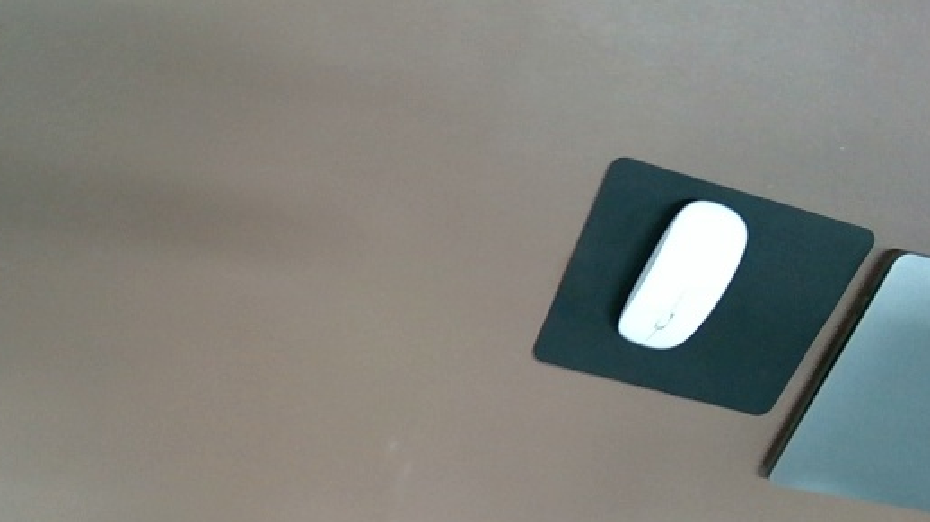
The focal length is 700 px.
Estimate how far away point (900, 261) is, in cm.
49.4
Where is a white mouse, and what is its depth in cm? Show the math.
Pixel: (695, 257)
Endpoints: (646, 344), (725, 207)
Size in pixels = √((725 − 646)² + (344 − 207)²) = 158 px
Physical size ≈ 10.8 cm
Depth = focal length × physical size ÷ size in pixels = 700 × 10.8 ÷ 158 = 47.8 cm
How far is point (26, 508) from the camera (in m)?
0.60
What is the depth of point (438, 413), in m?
0.56
